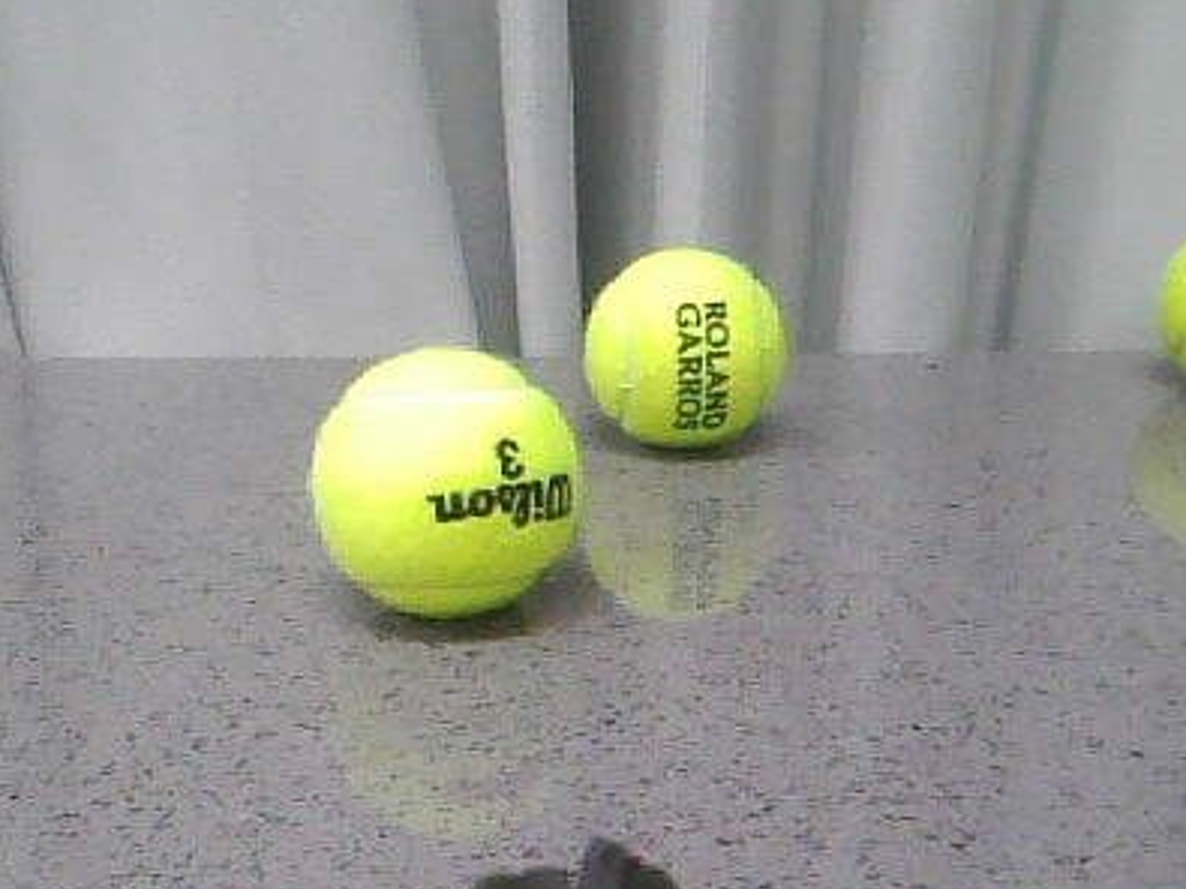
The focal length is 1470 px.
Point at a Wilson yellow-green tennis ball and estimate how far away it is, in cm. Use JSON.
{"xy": [442, 482], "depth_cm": 34.6}
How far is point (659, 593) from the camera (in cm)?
40.1
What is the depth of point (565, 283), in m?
0.633
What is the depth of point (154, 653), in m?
0.368
